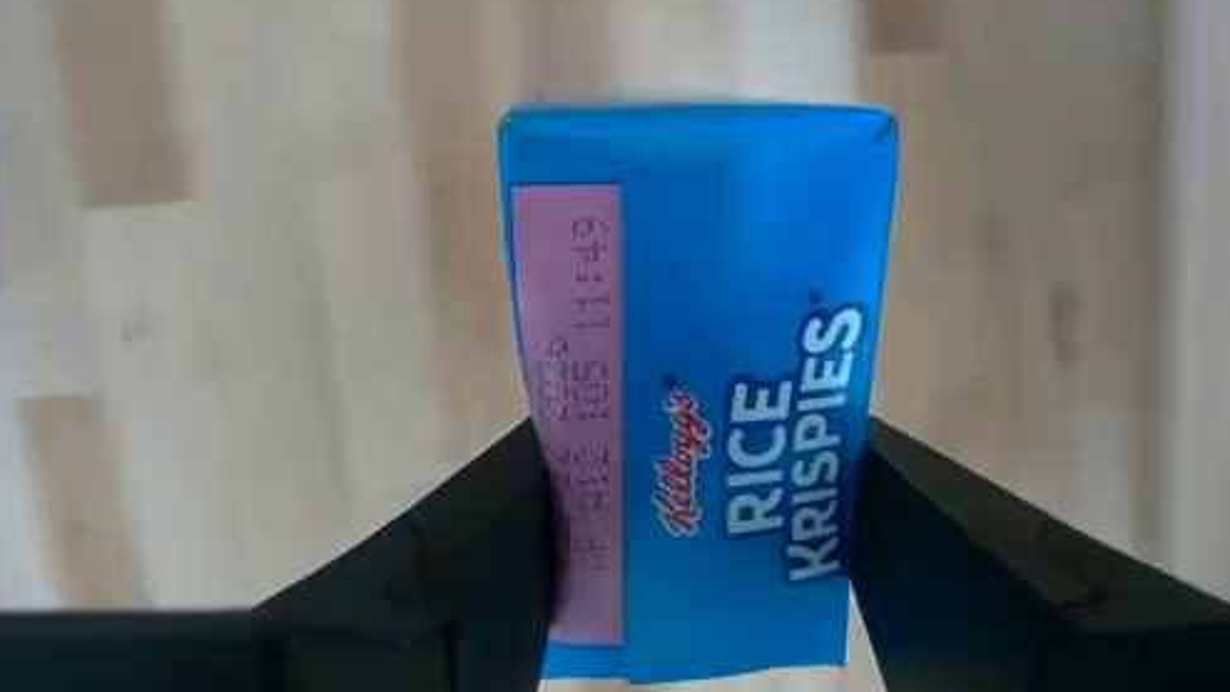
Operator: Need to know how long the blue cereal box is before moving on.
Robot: about 69 mm
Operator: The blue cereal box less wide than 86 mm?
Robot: yes
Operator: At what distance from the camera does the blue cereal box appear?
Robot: about 89 mm
